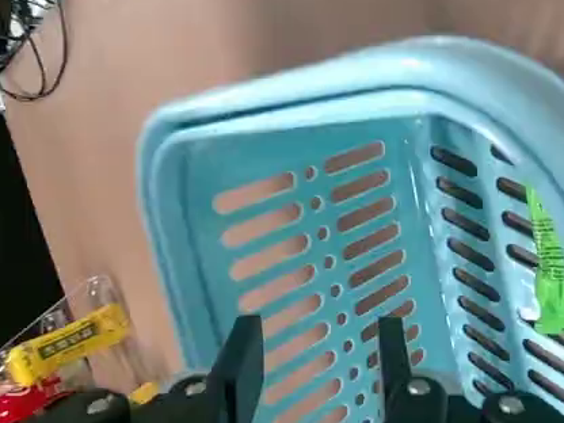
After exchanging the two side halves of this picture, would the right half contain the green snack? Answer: no
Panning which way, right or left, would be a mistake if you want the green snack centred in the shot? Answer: left
